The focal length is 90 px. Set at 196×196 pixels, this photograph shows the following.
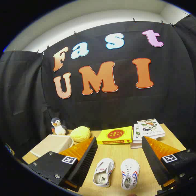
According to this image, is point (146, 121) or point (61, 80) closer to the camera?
point (146, 121)

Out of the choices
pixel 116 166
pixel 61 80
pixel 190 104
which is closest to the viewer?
pixel 116 166

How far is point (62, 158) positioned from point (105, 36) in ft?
3.331

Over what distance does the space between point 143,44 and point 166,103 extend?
676 millimetres

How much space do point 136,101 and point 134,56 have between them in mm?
455

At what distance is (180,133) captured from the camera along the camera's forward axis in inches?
21.12

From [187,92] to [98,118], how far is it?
91.5cm

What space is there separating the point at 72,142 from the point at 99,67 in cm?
71.3

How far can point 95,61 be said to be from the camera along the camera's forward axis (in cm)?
78.2

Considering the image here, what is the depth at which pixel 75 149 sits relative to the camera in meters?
0.103

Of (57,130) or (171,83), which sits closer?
(171,83)

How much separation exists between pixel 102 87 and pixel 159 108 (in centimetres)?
56.1

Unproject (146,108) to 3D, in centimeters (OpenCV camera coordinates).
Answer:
(42.0, 10.4, 68.6)

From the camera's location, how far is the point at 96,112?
87.1 centimetres

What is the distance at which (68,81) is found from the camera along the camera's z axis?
93.3 centimetres

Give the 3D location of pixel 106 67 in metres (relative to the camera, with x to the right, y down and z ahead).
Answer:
(0.062, -0.312, 0.750)

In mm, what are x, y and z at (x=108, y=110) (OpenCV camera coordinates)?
(93, 129, 822)

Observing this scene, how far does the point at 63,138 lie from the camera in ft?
1.551

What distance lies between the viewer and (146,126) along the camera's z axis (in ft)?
1.654

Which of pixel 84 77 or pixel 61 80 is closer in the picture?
pixel 84 77

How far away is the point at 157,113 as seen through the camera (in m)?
0.651

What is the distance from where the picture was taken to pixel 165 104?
2.046 ft

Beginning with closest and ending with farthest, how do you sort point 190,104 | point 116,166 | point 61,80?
point 116,166, point 190,104, point 61,80
